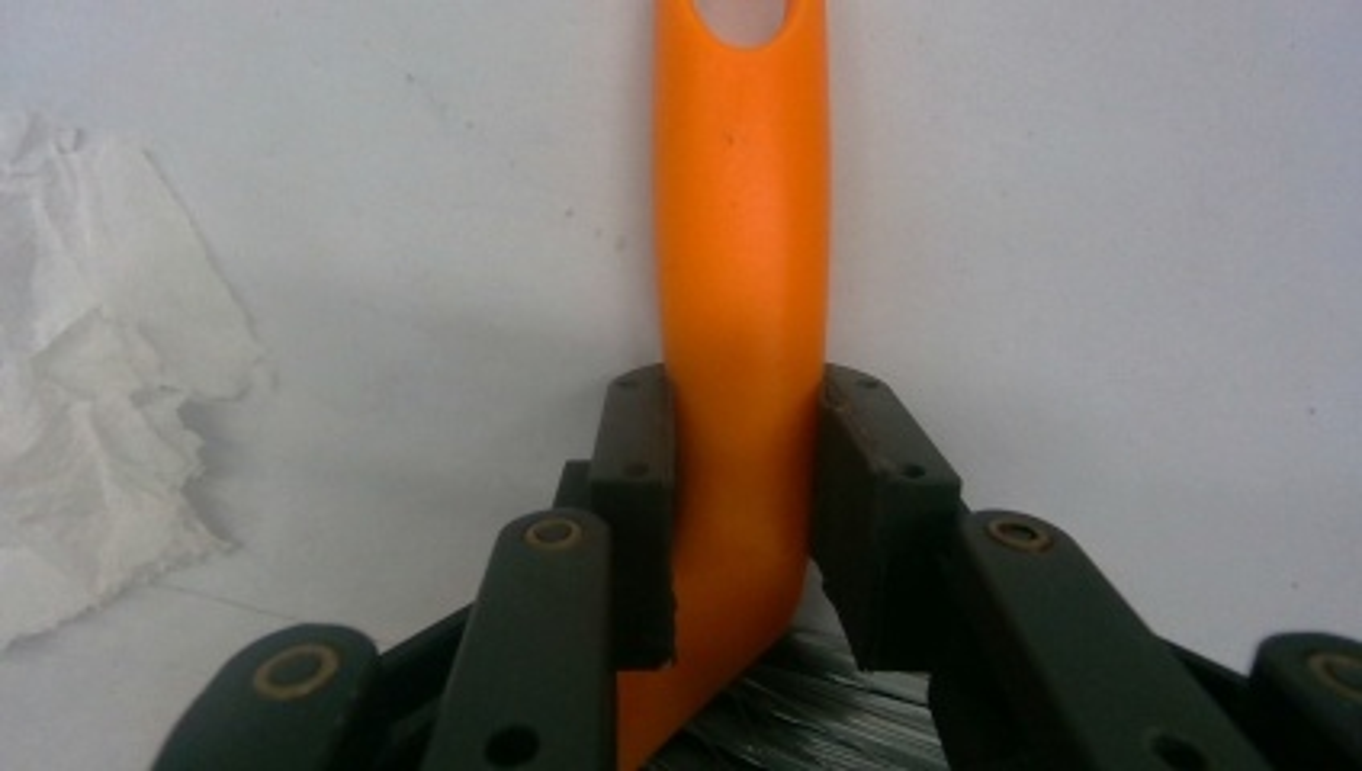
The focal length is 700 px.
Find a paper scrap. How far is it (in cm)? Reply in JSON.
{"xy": [97, 435], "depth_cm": 10.5}
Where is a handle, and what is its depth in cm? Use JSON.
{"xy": [740, 207], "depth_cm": 8.2}
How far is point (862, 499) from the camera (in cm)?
7.6
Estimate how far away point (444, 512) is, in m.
0.109
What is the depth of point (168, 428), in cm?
10.6
